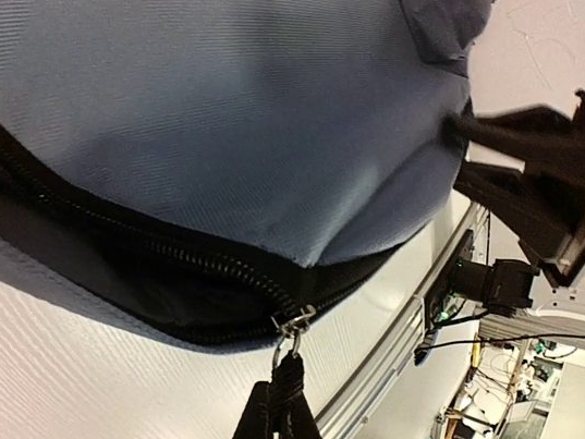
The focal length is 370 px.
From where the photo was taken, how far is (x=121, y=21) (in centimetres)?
12.4

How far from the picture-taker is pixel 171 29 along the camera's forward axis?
0.138 meters

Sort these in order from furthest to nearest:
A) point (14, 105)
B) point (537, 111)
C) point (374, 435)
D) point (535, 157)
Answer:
1. point (374, 435)
2. point (537, 111)
3. point (535, 157)
4. point (14, 105)

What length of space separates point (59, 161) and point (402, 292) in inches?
17.51

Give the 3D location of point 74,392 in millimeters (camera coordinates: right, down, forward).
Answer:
(-127, 104, 176)

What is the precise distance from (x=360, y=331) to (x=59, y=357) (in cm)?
32.0

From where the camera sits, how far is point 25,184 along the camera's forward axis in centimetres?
10.4

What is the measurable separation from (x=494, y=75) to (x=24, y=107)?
63.7 centimetres

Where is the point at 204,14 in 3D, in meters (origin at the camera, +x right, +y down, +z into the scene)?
(-0.039, -0.092, 0.146)

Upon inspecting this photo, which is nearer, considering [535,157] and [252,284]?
[252,284]

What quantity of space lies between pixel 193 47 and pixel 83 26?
0.049m

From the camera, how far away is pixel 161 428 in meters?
0.226

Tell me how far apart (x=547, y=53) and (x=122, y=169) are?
61.0 cm

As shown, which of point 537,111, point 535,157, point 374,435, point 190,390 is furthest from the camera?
point 374,435

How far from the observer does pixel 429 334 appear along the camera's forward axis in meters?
0.562

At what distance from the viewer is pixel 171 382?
0.747 feet

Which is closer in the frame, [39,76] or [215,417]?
[39,76]

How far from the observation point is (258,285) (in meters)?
0.113

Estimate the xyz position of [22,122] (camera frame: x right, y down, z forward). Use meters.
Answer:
(-0.096, -0.034, 0.105)

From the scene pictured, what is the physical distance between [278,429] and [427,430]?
91.1 centimetres

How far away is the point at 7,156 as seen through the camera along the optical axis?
3.95 inches

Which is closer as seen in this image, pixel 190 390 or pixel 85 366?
pixel 85 366

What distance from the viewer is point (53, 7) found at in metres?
0.103
